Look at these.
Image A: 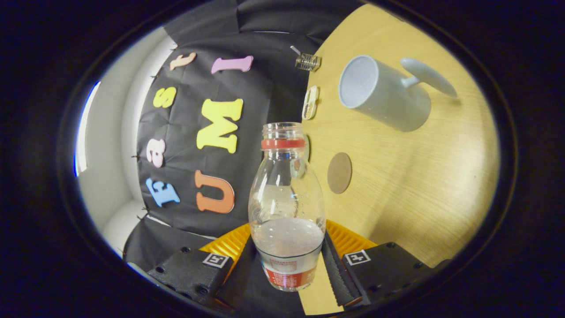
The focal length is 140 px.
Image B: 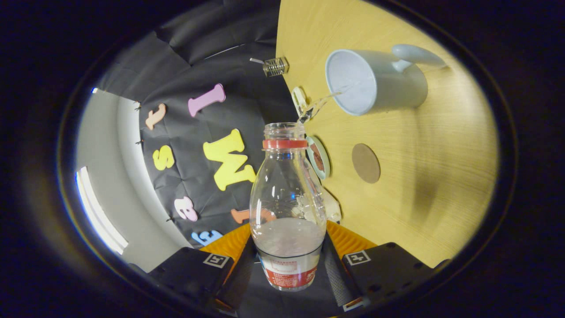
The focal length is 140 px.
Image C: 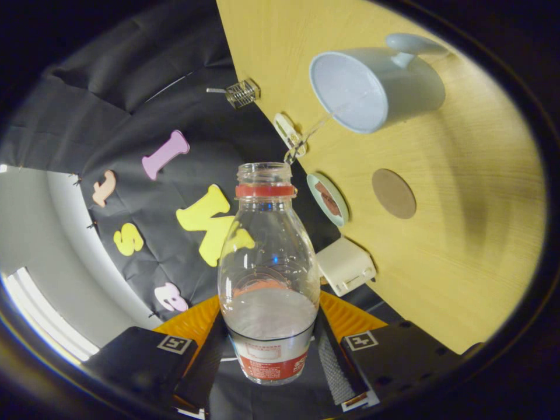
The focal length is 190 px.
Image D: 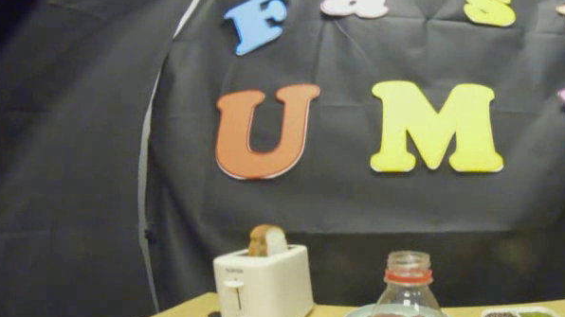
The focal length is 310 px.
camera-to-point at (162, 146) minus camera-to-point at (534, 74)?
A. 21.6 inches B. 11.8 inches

B. 11.8 inches

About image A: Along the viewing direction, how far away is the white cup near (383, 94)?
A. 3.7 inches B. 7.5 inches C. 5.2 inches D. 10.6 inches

A. 3.7 inches

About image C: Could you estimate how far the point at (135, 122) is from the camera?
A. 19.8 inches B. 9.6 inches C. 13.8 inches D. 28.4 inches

D. 28.4 inches

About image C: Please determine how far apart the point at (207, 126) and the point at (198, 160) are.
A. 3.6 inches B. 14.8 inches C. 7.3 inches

C. 7.3 inches

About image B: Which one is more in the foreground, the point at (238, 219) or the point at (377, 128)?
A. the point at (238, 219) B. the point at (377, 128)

B. the point at (377, 128)

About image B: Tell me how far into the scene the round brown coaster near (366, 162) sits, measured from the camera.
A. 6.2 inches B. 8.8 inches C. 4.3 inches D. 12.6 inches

D. 12.6 inches

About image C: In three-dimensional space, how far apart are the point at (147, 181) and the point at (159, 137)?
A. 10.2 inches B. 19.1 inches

A. 10.2 inches

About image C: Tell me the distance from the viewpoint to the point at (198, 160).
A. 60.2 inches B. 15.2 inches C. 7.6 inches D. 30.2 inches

D. 30.2 inches

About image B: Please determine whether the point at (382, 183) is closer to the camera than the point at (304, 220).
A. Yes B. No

B. No

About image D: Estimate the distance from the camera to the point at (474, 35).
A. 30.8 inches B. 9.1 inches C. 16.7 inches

A. 30.8 inches

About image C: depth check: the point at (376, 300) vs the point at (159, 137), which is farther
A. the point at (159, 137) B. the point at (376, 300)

B. the point at (376, 300)

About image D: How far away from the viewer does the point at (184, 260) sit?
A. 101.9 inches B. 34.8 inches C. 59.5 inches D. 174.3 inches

B. 34.8 inches

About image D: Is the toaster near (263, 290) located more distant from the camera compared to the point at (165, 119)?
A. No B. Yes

A. No

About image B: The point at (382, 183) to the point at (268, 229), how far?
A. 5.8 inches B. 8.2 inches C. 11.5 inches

C. 11.5 inches

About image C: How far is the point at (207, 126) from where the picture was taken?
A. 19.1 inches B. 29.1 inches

B. 29.1 inches

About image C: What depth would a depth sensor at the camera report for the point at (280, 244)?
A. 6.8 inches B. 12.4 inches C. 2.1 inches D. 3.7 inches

D. 3.7 inches

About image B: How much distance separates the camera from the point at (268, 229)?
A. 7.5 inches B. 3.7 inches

B. 3.7 inches

